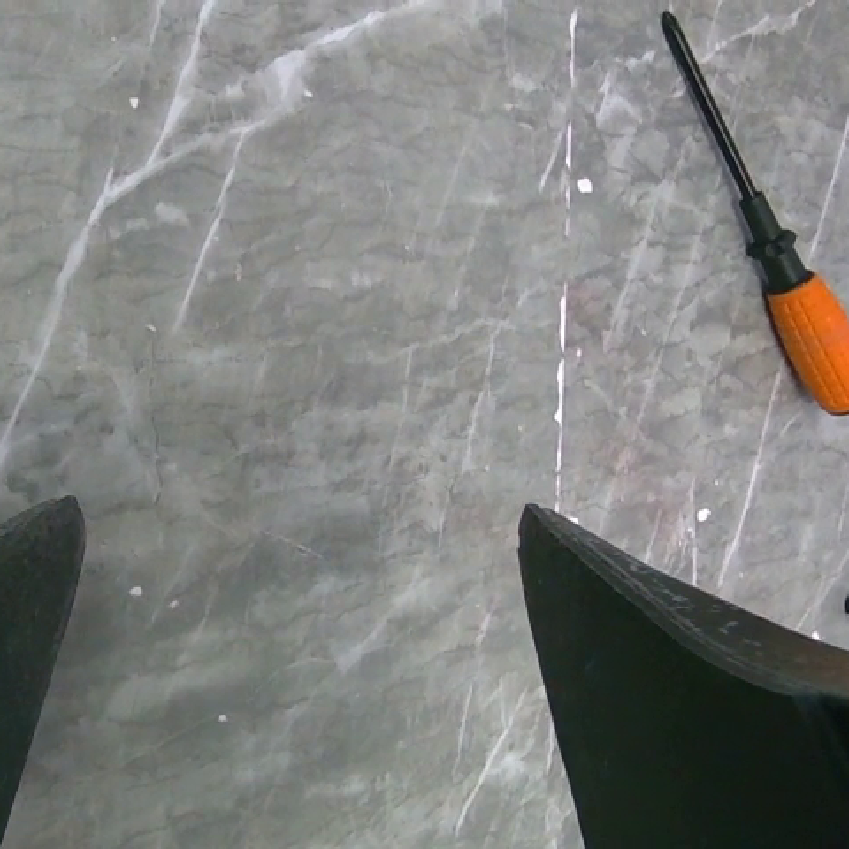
### Left or right of the gripper: the screwdriver?
right

### Is the gripper going to be short of the screwdriver even after moving 20 centimeters in the direction it points?
nope

